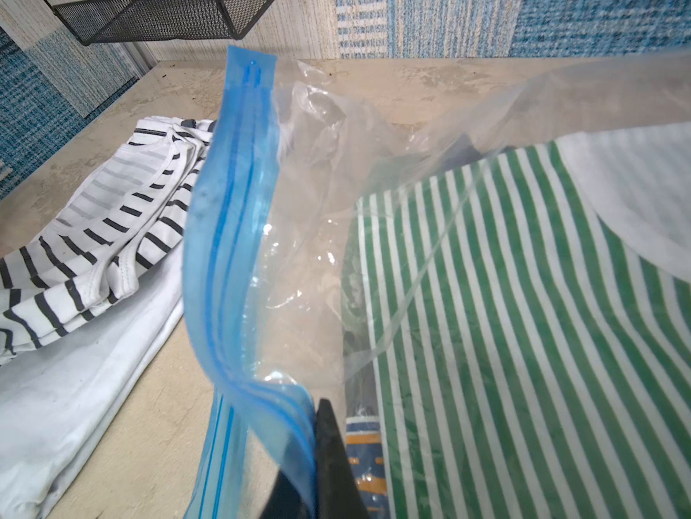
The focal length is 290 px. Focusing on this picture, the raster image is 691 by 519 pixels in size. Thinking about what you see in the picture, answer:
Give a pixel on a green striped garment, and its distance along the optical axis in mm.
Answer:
(533, 336), 150 mm

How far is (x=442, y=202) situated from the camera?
0.193m

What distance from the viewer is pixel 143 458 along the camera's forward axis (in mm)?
173

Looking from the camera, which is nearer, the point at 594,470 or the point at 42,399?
the point at 594,470

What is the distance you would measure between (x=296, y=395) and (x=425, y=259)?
117 millimetres

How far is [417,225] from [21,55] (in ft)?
2.176

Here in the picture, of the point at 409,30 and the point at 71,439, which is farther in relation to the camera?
the point at 409,30

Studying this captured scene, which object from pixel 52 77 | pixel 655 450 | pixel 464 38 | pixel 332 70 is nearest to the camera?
pixel 655 450

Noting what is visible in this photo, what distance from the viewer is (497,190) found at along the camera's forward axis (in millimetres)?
180

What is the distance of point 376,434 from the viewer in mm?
150

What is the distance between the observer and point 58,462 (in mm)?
170

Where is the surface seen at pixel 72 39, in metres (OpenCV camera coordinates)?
(-0.480, -0.361, 0.455)

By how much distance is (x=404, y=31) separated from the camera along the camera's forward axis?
1.141 ft

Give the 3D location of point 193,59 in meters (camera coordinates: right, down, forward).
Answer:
(-0.275, -0.335, 0.493)

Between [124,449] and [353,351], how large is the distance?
164 mm

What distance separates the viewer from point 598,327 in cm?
14.5

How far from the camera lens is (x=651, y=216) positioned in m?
0.148

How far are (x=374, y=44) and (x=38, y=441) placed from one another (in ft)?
1.570
